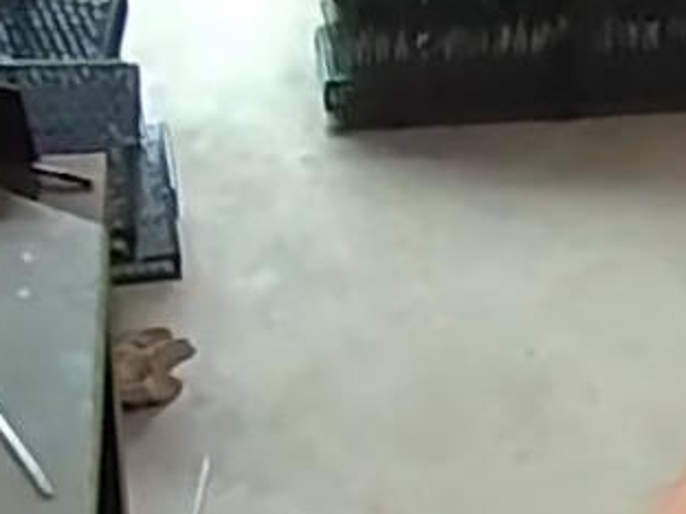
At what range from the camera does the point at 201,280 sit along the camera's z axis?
1.475m

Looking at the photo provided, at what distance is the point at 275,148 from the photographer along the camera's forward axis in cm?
170.5

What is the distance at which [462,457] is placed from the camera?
130.7 cm

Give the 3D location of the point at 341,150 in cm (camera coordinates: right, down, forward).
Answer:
(-0.2, -12.6, 169.6)

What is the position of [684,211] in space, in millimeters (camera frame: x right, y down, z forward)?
(368, -48, 1570)

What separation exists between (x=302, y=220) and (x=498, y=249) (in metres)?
0.218

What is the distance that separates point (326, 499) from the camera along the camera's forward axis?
4.129 ft

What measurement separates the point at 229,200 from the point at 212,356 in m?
0.268

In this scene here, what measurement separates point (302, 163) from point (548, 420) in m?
0.501

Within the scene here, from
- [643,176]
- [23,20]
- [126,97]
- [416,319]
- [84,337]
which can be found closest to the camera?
[84,337]

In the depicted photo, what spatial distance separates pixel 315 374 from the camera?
4.583ft

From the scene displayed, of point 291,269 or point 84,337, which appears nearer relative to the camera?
point 84,337

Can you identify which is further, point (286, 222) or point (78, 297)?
point (286, 222)

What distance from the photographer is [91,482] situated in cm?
59.7

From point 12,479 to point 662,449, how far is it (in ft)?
2.729

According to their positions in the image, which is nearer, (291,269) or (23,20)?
(23,20)

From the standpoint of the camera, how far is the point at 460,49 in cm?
167.1

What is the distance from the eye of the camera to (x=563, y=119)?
1.717 meters

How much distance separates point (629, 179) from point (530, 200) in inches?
4.78

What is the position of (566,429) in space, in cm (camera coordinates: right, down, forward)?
(20.5, 16.0, 132.8)

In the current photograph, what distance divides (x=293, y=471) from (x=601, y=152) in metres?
0.613

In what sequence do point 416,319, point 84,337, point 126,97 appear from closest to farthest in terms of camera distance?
point 84,337
point 126,97
point 416,319

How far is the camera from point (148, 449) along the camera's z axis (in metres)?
1.303
